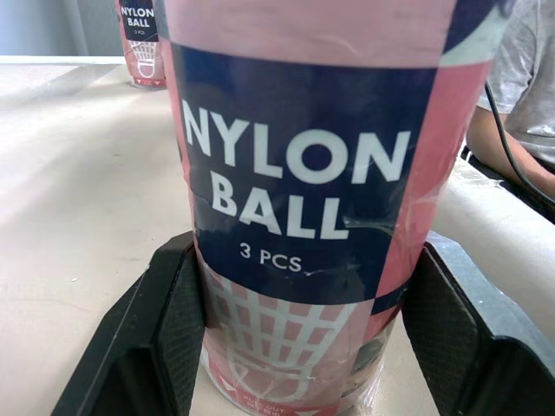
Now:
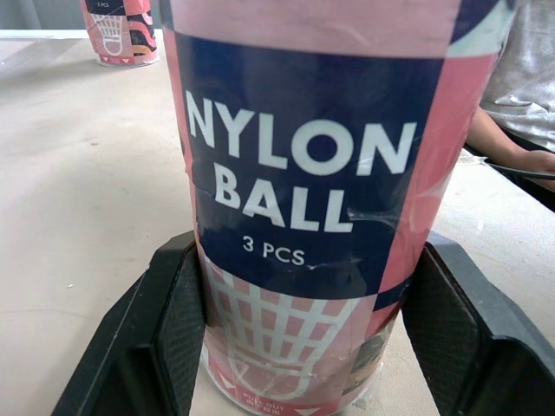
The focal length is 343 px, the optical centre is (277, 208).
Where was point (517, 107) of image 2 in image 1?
[551, 137]
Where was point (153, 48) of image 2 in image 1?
hidden
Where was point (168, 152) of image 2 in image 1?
hidden
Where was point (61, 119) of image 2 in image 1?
[90, 132]
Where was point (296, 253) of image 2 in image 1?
moved
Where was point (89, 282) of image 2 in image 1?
[91, 278]
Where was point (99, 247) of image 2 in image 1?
[105, 246]
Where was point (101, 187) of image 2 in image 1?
[117, 193]
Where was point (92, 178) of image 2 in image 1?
[110, 184]
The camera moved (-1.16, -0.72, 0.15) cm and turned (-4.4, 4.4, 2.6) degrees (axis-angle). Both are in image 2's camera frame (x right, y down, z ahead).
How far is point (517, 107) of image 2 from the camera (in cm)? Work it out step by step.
Same point in image 1: (551, 137)
Lens distortion: too large to triangulate
Depth ≈ 79.3 cm
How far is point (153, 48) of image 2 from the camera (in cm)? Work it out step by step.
Same point in image 1: hidden, so can't triangulate
Depth ≈ 39.5 cm
